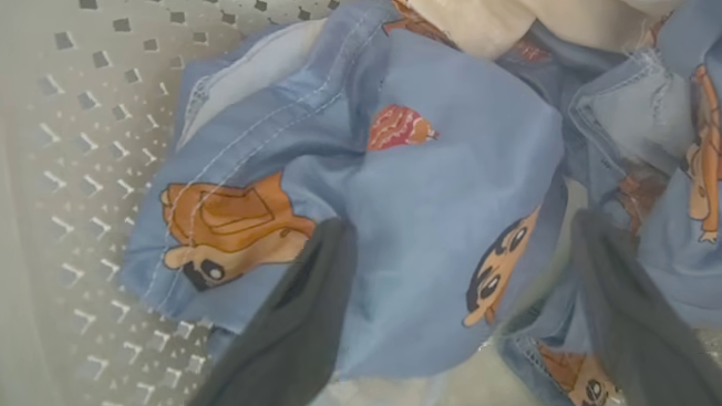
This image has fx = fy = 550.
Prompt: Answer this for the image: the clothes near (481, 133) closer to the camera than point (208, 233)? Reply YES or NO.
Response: YES

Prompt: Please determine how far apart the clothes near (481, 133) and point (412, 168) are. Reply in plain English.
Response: In the real scene, the clothes near (481, 133) and point (412, 168) are separated by 0.9 inches, point to point.

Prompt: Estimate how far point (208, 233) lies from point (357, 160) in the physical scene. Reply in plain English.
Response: From point (357, 160) to point (208, 233) it is 1.9 inches.

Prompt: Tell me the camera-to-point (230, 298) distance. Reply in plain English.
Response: The depth of point (230, 298) is 6.9 inches.

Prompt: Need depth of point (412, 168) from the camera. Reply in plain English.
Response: Point (412, 168) has a depth from the camera of 6.1 inches.

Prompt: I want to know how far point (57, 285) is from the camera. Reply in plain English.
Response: Seen from the camera, point (57, 285) lies at a depth of 6.2 inches.

